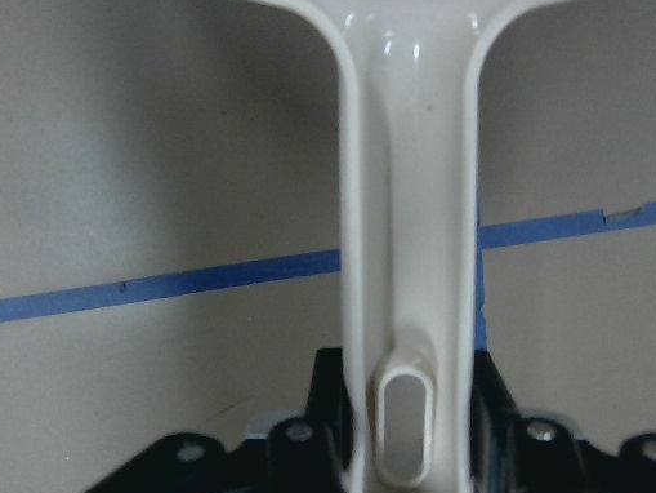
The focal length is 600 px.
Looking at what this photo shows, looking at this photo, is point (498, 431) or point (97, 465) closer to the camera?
point (498, 431)

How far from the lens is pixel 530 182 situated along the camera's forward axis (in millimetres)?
228

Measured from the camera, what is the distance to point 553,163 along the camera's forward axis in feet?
0.740

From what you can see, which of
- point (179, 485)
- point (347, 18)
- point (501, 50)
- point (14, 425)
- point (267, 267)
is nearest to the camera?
point (179, 485)

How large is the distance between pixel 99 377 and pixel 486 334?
164 mm

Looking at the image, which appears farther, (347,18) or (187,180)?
(187,180)

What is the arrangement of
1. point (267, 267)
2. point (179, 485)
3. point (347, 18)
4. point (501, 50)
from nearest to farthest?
point (179, 485) < point (347, 18) < point (501, 50) < point (267, 267)

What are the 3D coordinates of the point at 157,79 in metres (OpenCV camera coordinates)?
(-0.060, -0.059, 0.215)

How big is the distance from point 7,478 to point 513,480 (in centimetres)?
26.0

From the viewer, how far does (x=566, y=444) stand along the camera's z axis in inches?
4.13

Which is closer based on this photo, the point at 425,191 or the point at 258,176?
the point at 425,191

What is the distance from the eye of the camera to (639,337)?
0.833 feet

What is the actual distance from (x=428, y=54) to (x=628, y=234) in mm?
144

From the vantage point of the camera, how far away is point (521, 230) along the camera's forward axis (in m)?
0.236

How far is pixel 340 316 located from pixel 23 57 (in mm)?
149

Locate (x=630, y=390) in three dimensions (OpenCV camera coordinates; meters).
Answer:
(0.136, 0.065, 0.264)

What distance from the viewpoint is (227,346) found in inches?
10.02

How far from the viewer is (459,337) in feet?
0.458

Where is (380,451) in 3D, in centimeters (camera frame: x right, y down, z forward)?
(1.3, 5.0, 14.9)

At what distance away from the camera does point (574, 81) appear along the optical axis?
21.4 centimetres

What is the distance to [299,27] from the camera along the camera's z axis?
20.8 centimetres

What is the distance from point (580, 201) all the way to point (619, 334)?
6.5cm

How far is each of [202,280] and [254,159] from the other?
0.054 meters
